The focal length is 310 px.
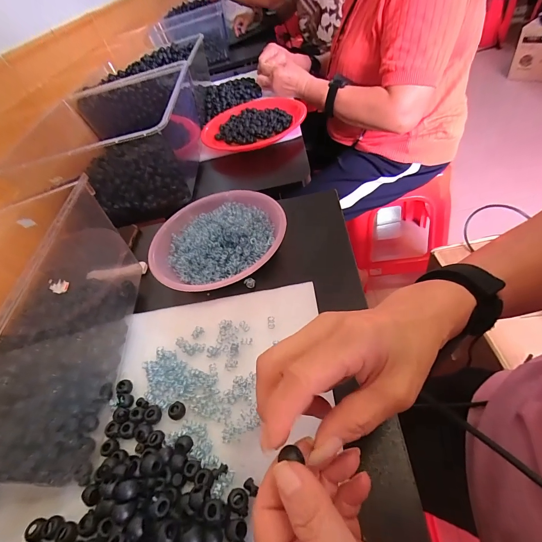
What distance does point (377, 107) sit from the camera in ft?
2.205

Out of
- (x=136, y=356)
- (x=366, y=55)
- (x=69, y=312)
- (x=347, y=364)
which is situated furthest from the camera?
(x=366, y=55)

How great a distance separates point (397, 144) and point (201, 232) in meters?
0.611

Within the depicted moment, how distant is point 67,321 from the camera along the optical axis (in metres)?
0.393

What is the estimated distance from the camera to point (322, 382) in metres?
0.163

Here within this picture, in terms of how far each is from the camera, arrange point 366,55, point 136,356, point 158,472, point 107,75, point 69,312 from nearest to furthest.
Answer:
point 158,472
point 136,356
point 69,312
point 366,55
point 107,75

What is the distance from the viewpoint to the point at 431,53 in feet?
1.950

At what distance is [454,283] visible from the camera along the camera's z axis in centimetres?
23.1

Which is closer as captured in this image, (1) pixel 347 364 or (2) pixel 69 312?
(1) pixel 347 364

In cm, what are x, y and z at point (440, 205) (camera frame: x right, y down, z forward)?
(55.7, -21.6, 100.0)

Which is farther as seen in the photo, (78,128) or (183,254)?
(78,128)

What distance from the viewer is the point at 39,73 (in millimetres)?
915

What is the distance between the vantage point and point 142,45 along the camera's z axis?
1191 mm

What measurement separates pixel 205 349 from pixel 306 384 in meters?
0.192

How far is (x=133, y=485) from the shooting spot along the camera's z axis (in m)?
0.237

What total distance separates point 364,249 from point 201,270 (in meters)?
0.808

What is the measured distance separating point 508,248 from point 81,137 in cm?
83.3

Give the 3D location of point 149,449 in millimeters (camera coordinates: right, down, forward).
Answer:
(-107, 158, 269)

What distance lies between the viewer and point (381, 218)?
1449mm

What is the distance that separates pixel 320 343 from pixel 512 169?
1.914 metres

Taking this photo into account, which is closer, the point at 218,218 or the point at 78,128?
the point at 218,218

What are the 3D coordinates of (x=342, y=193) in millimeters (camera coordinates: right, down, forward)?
(196, -210, 830)

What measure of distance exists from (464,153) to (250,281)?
1712 mm
